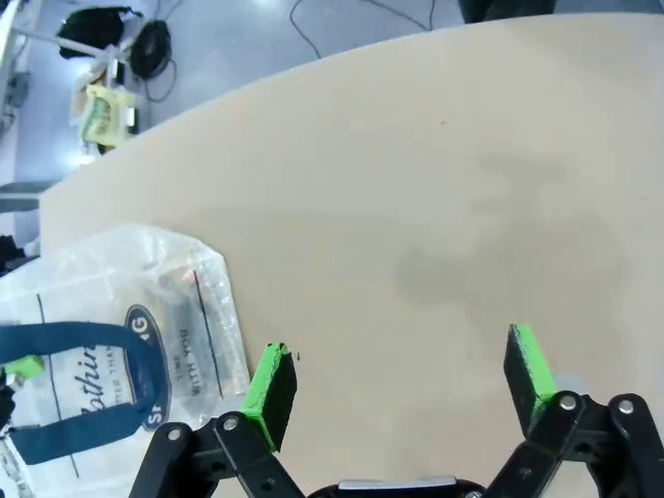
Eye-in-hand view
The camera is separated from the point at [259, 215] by 41cm.
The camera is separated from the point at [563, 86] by 27cm.
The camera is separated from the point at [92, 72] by 194cm.
